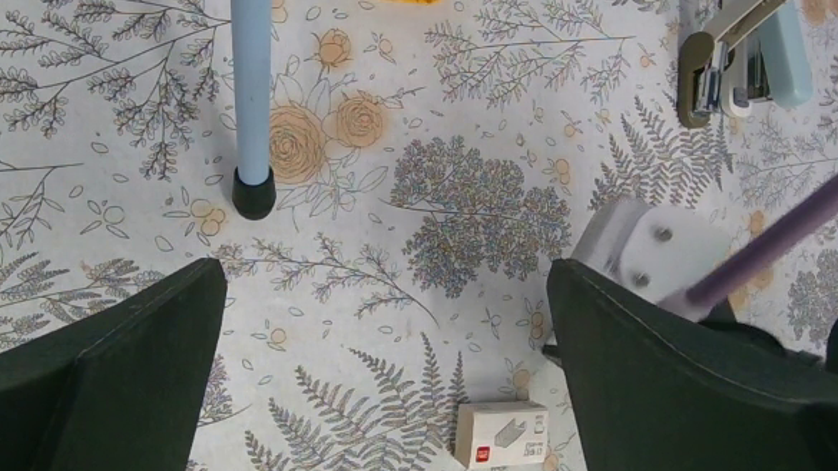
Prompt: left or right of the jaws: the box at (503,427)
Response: right

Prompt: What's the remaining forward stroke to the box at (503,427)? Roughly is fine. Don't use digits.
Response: four centimetres

